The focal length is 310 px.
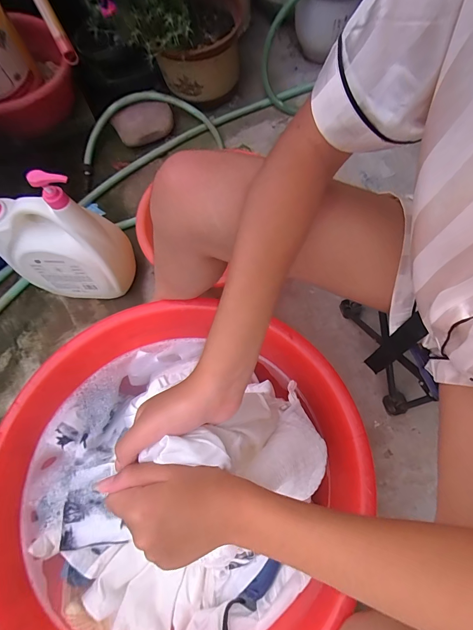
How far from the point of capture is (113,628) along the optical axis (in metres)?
0.45

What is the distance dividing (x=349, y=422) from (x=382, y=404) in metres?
0.21

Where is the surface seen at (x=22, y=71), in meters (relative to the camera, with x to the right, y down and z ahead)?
(-0.535, -0.613, 0.894)

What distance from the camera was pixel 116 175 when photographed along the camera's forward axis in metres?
0.96

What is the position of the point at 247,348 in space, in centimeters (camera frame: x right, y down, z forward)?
(1.0, 3.0, 26.4)

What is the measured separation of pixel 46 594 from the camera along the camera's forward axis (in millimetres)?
470

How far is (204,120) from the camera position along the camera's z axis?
96.5cm

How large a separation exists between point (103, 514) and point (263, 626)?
0.29m

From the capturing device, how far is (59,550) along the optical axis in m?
0.49

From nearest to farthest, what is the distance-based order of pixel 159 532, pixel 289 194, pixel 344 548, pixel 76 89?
pixel 344 548 → pixel 159 532 → pixel 289 194 → pixel 76 89

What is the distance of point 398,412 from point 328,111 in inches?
22.14

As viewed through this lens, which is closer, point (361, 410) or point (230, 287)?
point (230, 287)

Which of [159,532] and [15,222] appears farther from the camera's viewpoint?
[15,222]

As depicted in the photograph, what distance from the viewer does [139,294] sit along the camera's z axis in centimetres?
82.9

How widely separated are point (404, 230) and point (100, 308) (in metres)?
0.71

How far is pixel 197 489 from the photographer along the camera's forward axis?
0.24 meters

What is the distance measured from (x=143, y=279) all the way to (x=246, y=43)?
2.625ft

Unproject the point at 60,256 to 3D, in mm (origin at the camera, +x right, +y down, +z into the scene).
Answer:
(-350, -114, 686)

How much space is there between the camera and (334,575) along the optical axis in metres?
0.19

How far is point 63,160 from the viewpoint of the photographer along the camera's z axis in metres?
1.16

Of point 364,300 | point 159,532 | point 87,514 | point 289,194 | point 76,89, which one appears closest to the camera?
point 159,532

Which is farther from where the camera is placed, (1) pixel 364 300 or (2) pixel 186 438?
(1) pixel 364 300

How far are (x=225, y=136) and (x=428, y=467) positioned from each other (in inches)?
39.27
